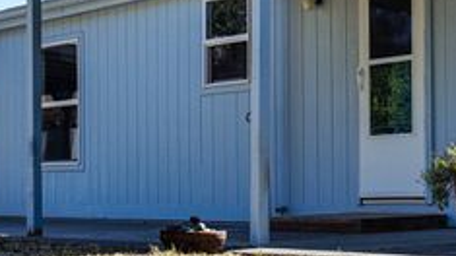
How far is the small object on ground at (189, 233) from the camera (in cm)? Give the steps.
Opposite edges: (159, 233), (227, 236)
Actual size ~ 39.8 cm
Apparent size = sqrt((227 - 159)**2 + (236 - 233)**2) = 68 px
Focal length ~ 1250 px
Distance = focal length * actual size / apparent size = 1250 * 39.8 / 68 = 731.6 cm
